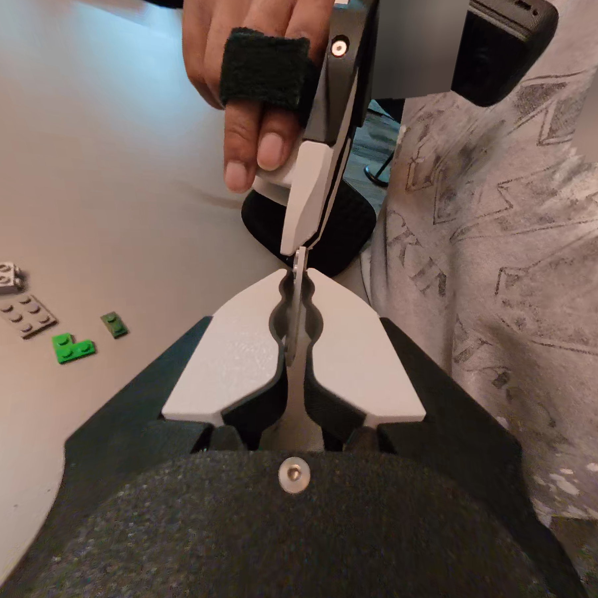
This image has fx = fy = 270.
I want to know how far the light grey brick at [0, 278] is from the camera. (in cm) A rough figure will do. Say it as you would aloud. Fifteen centimetres.
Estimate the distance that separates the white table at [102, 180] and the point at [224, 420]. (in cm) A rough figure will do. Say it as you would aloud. Twenty-five centimetres.
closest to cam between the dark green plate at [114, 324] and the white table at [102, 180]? The dark green plate.
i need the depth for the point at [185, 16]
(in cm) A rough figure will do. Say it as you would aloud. Fourteen centimetres.
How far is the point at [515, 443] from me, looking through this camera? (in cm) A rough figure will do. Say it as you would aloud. Sixteen centimetres.
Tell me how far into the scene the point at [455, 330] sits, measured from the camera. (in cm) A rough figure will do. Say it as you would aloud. Twenty centimetres.
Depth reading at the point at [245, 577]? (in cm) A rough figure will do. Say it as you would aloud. Four centimetres.
